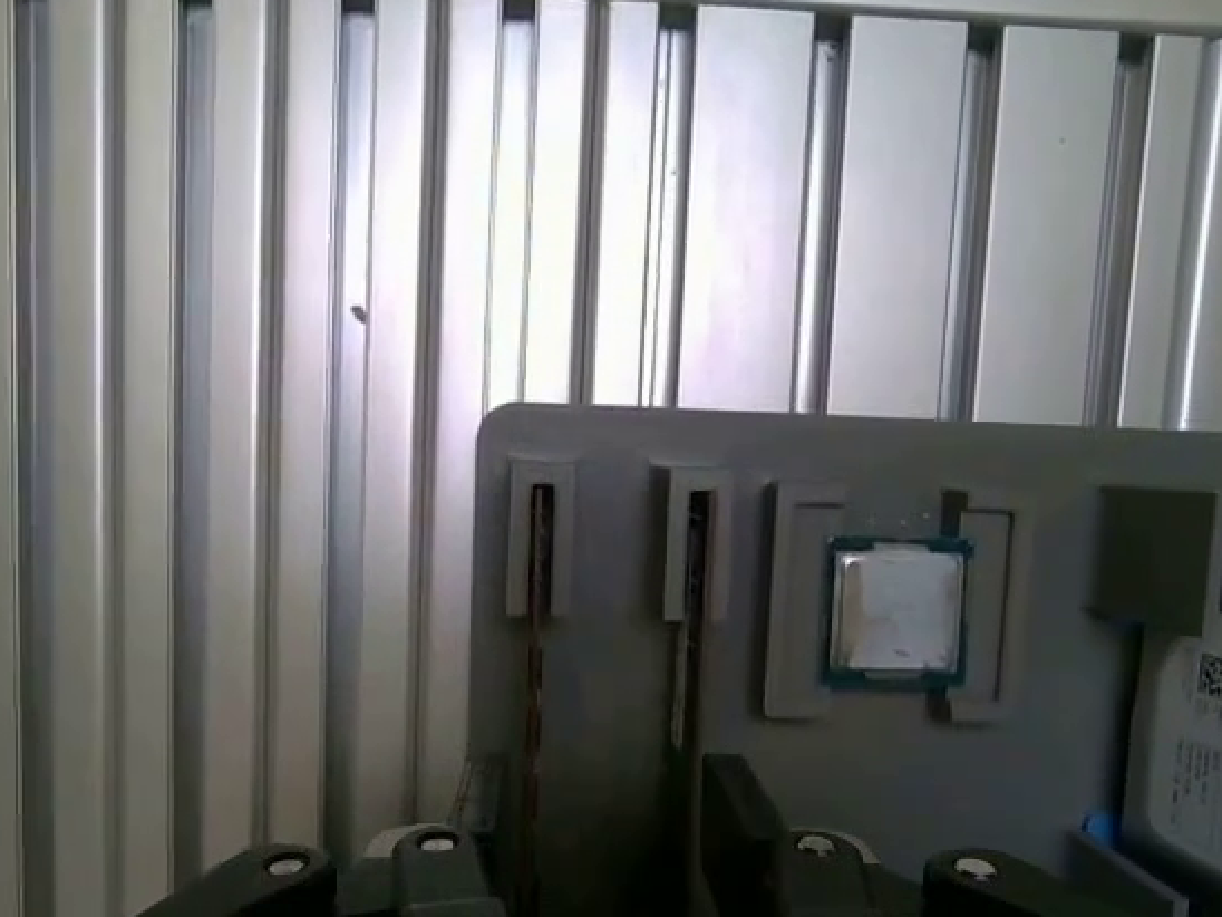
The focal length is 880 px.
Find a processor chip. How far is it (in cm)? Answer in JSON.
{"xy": [899, 612], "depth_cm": 21.4}
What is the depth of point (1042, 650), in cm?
22.7
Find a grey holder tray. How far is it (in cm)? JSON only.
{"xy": [1033, 451], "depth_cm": 22.3}
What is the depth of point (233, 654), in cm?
23.0
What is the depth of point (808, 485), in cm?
21.4
